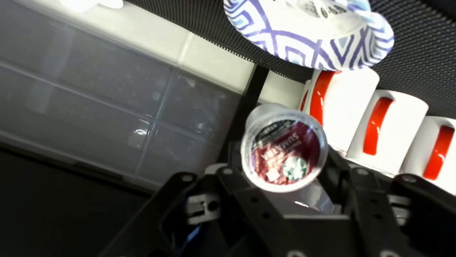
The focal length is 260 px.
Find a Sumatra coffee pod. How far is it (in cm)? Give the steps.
Location: (284, 145)
Edges: (242, 139), (324, 162)
Span in pixels = √((324 − 242)² + (162 − 139)²) = 85 px
Actual span ≈ 4.9 cm
Depth = focal length × actual span / span in pixels = 260 × 4.9 / 85 = 15.0 cm
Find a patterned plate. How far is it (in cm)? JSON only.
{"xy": [326, 35], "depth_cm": 27.5}
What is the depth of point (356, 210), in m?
0.092
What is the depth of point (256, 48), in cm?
41.1
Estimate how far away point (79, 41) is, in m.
0.426
